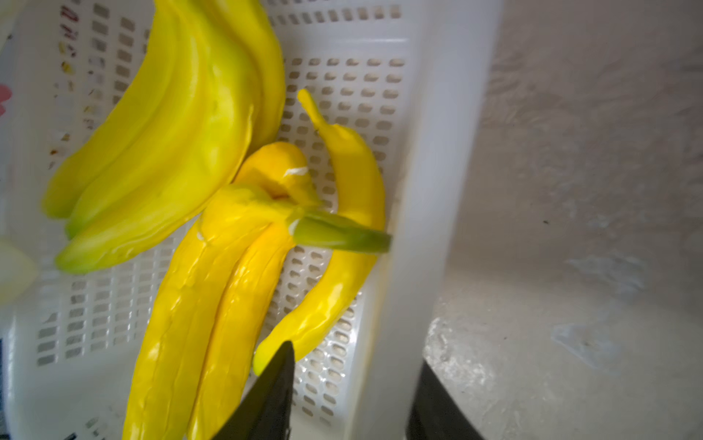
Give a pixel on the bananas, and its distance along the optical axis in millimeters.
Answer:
[213,305], 151 millimeters

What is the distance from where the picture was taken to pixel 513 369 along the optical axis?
15.3cm

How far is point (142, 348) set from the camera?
142mm

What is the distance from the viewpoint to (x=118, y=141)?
15.0 centimetres

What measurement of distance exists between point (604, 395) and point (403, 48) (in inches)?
8.61

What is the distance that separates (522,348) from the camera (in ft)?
0.496

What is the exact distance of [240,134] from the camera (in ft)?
0.440

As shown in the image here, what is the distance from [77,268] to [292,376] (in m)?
0.169

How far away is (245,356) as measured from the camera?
6.06 inches

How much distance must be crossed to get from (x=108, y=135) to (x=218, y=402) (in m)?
0.165

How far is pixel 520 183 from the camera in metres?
0.145

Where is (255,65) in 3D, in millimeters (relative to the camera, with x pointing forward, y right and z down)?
(134, -50, -77)

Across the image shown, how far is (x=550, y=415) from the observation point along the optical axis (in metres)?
0.146

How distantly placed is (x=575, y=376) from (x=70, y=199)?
0.324 m

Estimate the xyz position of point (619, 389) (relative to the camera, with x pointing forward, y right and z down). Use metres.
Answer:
(0.135, 0.149, 0.087)

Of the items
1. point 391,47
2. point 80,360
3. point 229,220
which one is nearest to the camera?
point 229,220

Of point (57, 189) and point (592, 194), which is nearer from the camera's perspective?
point (592, 194)
